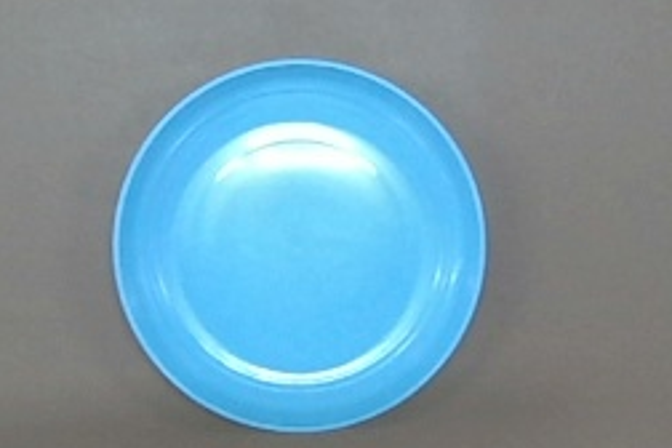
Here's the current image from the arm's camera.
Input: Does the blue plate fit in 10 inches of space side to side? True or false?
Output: true
